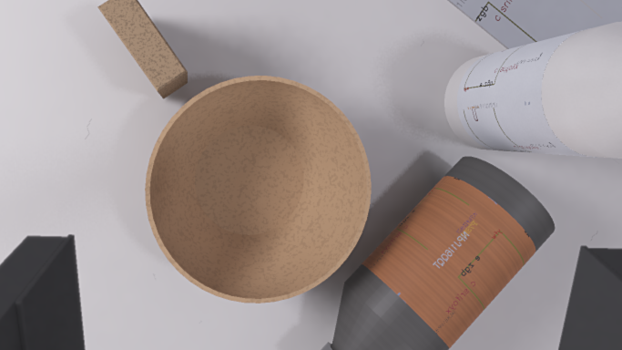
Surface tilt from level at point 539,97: 89°
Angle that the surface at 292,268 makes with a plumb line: 20°
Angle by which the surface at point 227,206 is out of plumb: 90°
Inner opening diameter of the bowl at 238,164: 9.9 centimetres
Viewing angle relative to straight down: 14°
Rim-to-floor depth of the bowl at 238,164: 4.7 centimetres
